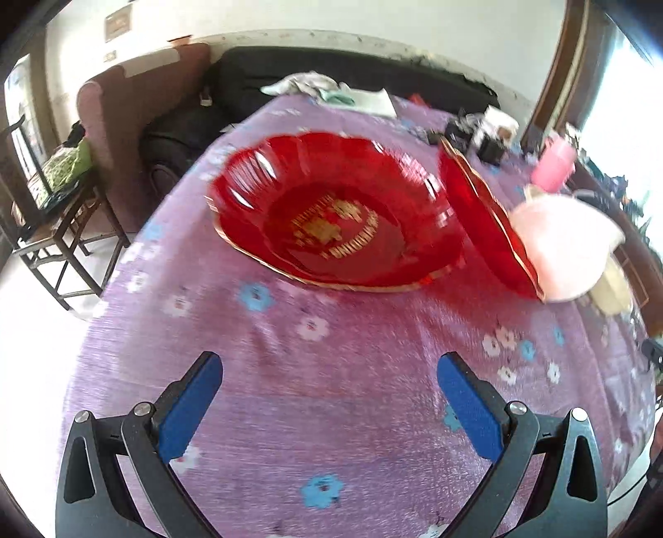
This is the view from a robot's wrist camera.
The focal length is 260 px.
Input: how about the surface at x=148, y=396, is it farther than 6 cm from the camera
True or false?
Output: true
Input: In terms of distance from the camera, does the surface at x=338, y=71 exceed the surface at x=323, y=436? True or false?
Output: true
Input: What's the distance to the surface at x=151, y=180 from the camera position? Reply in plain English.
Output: The surface at x=151, y=180 has a depth from the camera of 101.1 cm.
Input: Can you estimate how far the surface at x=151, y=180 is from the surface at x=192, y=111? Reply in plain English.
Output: Measured in 3D, the distance from the surface at x=192, y=111 to the surface at x=151, y=180 is 41.5 cm.
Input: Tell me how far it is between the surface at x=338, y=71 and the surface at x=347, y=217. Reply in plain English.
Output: The surface at x=347, y=217 lies at a distance from the surface at x=338, y=71 of about 139.8 cm.
